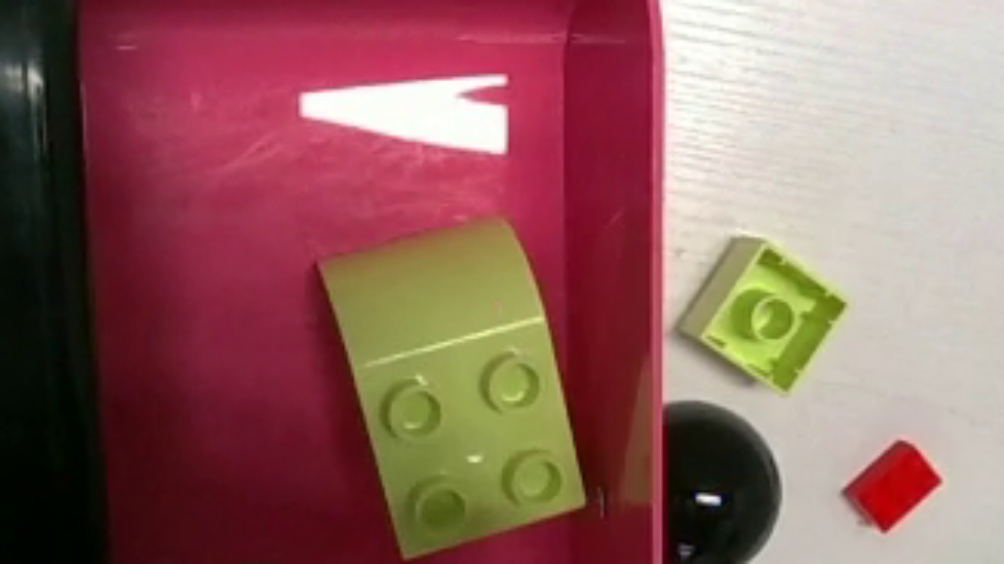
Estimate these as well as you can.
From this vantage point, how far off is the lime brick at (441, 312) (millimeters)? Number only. 185
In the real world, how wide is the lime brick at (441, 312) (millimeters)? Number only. 30
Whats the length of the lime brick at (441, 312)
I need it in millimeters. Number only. 48
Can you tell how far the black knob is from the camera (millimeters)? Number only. 193
